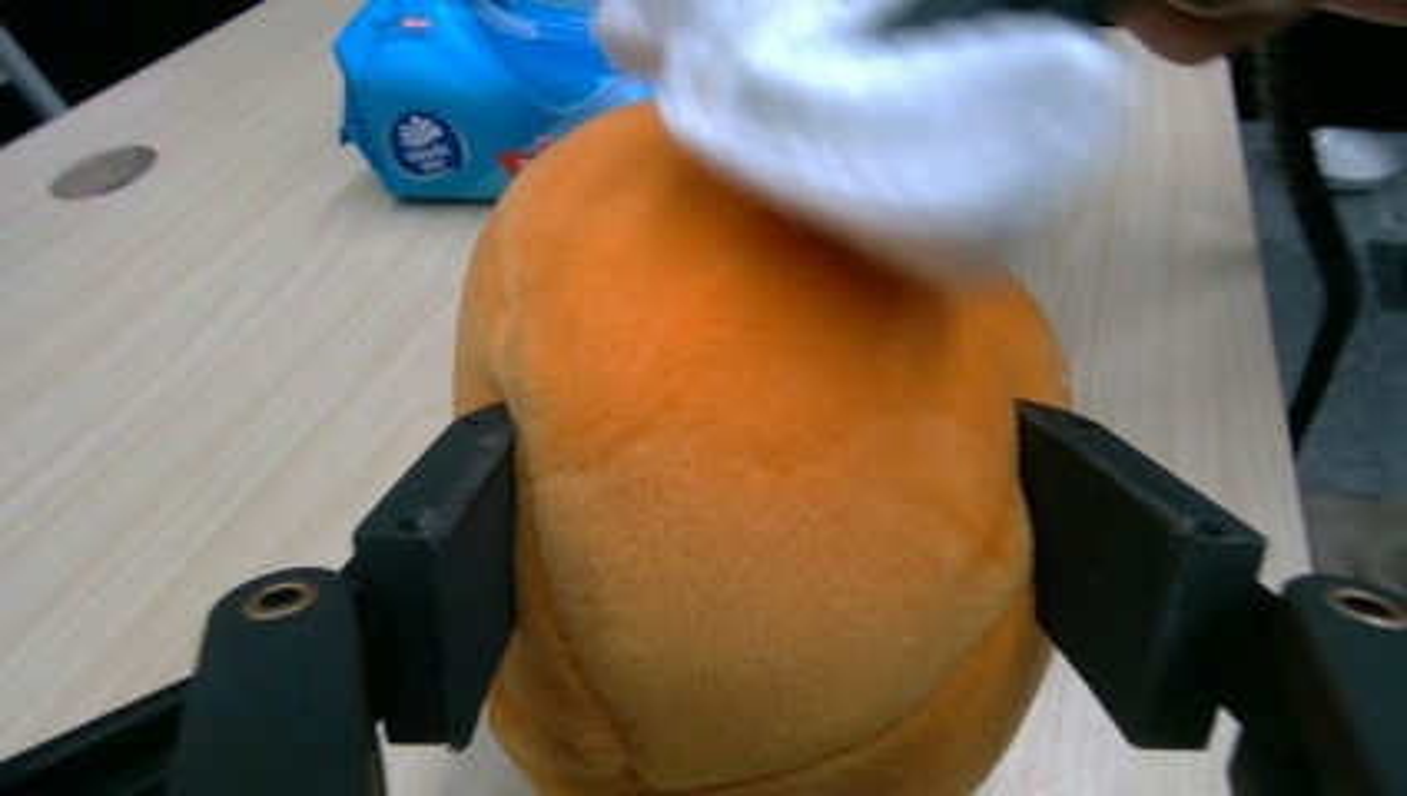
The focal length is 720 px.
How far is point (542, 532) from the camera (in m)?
0.08
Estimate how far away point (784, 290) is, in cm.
8.0
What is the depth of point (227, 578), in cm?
20.2
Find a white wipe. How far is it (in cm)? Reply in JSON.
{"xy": [924, 134], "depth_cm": 5.9}
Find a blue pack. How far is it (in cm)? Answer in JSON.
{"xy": [482, 74], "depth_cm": 26.5}
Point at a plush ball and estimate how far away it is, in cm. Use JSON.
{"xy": [778, 641], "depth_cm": 7.1}
